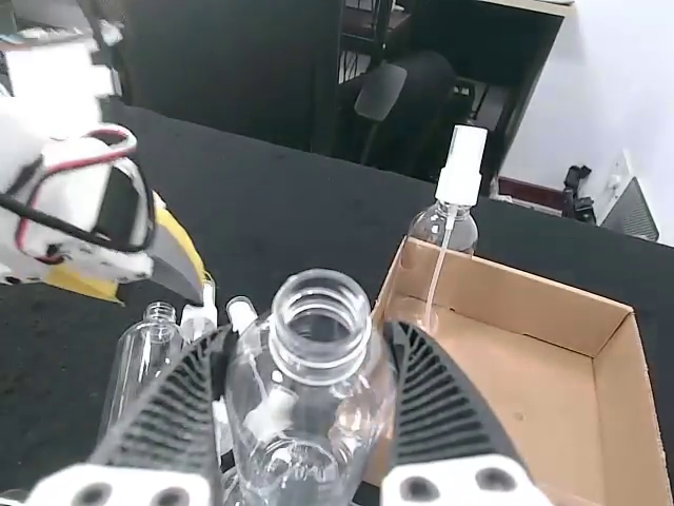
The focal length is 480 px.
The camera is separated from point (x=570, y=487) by 25.9 cm.
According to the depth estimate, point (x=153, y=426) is 9.1 cm from the camera.
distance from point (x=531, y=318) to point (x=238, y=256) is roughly 20.7 cm
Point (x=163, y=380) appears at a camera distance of 10.0 cm.
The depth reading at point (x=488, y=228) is 40.8 cm.
